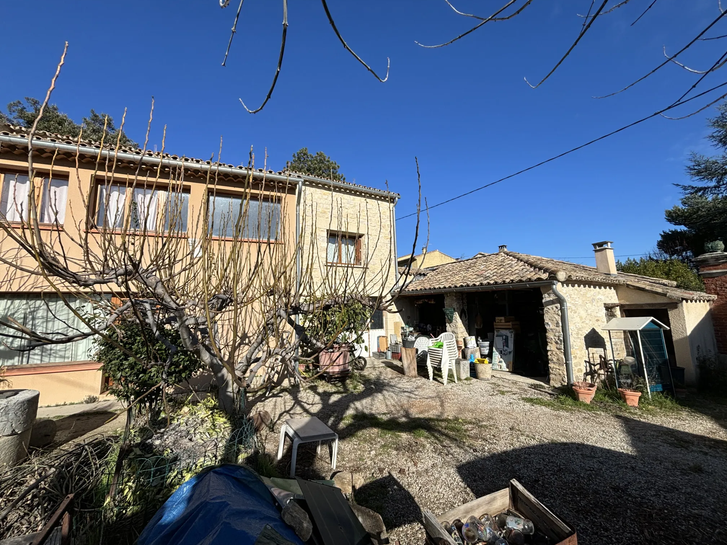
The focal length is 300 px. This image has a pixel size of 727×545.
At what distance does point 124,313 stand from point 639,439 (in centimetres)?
830

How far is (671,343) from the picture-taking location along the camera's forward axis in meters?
8.64

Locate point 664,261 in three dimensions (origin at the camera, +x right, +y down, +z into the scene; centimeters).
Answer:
(1821, -68, 1816)

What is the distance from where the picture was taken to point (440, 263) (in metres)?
26.6

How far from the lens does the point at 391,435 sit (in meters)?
5.39

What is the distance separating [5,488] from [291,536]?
3.31 m

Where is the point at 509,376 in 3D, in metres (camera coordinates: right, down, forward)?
(4.69, 3.34, 9.62)

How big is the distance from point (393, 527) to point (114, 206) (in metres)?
8.33

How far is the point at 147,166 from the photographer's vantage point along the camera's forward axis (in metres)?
7.04

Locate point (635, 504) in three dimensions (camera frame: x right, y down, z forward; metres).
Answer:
(3.14, 2.68, 3.46)

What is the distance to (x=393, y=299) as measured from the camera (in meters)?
3.27

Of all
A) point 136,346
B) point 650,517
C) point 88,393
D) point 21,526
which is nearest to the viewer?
point 21,526

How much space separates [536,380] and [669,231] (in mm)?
21739

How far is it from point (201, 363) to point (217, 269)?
313 centimetres

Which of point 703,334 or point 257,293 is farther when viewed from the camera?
point 703,334

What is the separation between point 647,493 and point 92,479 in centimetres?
629

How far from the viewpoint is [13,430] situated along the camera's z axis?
3.84 metres

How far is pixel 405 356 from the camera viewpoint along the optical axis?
9730mm

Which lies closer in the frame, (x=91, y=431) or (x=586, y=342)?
(x=91, y=431)

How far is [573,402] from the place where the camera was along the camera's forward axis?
700 cm

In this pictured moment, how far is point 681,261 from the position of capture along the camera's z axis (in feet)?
65.9

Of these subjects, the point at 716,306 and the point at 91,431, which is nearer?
the point at 91,431

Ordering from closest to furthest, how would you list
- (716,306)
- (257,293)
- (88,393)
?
(257,293) → (88,393) → (716,306)
